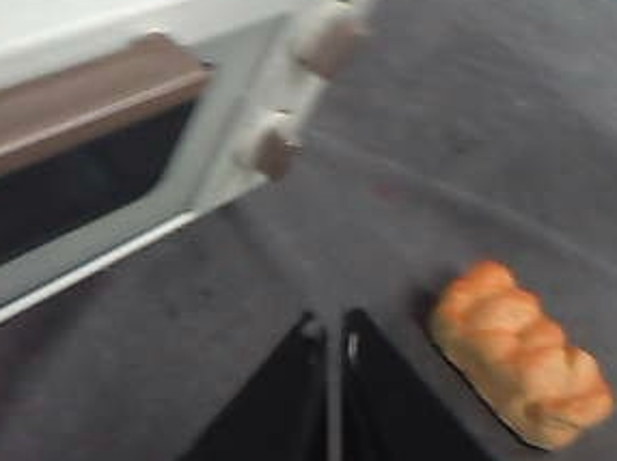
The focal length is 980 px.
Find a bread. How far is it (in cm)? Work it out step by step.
Pixel: (542, 384)
Endpoints: (448, 286), (586, 428)
Apparent span = √((586 − 448)² + (428 − 286)²) = 198 px
Real span ≈ 10.3 cm
Distance = focal length × real span ÷ apparent span = 980 × 10.3 ÷ 198 = 51.0 cm
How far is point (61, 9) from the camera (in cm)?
31.3
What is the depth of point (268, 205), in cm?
58.3
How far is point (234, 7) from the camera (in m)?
0.379
